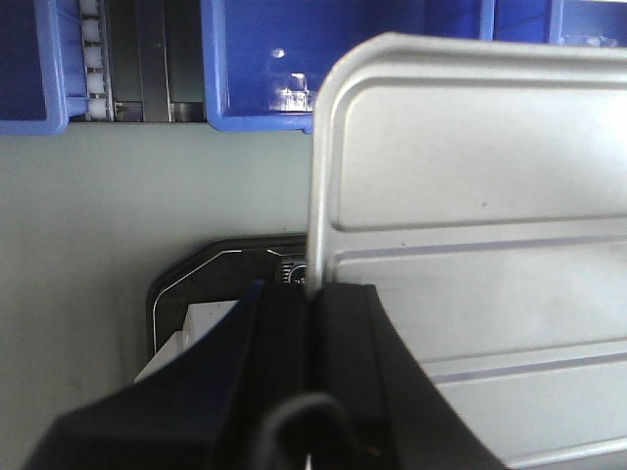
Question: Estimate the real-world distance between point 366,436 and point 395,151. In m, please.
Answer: 0.084m

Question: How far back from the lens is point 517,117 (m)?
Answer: 0.142m

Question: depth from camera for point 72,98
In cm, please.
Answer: 65.3cm

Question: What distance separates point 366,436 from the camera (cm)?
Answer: 7.2cm

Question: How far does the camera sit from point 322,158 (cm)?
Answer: 12.9cm

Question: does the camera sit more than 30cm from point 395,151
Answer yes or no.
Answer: no

